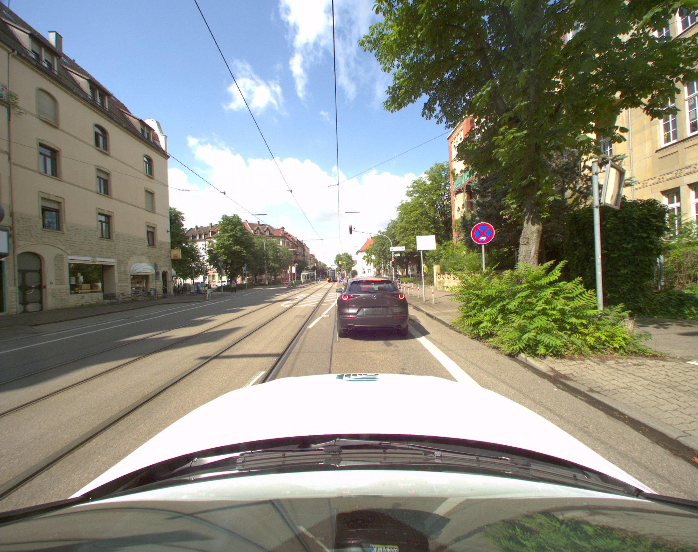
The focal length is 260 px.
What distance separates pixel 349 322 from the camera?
606 cm

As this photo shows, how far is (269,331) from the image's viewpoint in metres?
7.62

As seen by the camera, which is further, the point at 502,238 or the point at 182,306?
the point at 182,306

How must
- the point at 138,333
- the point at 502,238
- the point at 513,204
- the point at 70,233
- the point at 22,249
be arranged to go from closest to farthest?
1. the point at 513,204
2. the point at 138,333
3. the point at 502,238
4. the point at 22,249
5. the point at 70,233

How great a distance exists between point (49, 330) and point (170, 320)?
4.62m

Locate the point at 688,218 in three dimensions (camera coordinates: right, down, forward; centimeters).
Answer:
(1314, -217, 1026)

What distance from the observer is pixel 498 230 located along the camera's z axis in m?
11.7

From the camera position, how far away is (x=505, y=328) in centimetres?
544

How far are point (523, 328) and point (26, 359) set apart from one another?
10779 millimetres

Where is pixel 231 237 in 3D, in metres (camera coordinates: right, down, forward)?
(-21.38, -6.31, 45.62)

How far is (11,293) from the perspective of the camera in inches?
569

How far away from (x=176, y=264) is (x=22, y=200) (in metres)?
19.2

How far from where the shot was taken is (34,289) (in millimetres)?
15761

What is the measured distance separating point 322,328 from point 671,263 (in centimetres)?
1210

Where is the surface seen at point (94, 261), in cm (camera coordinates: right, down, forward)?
(-1939, -94, 1953)

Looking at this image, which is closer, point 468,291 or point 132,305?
point 468,291

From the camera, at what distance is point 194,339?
22.6ft

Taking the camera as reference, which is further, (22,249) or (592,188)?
(22,249)

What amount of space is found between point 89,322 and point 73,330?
2.70m

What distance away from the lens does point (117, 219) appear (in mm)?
21914

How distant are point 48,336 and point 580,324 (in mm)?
16312

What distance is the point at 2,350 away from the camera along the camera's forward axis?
7.39 metres

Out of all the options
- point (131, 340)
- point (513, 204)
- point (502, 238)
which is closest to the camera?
point (513, 204)
